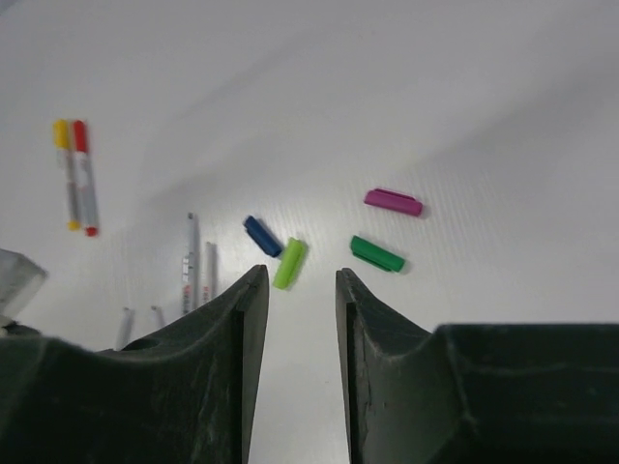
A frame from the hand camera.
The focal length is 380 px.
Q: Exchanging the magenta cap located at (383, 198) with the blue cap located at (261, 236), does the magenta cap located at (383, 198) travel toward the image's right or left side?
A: left
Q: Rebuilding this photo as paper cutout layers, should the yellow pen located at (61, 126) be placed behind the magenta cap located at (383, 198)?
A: yes
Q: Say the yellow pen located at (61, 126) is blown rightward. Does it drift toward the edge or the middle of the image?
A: the middle
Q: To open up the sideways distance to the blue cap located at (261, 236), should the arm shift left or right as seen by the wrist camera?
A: right
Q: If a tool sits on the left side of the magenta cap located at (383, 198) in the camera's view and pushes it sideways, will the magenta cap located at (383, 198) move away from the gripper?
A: yes
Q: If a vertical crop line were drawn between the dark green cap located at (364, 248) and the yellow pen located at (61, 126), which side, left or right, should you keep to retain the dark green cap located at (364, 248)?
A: right
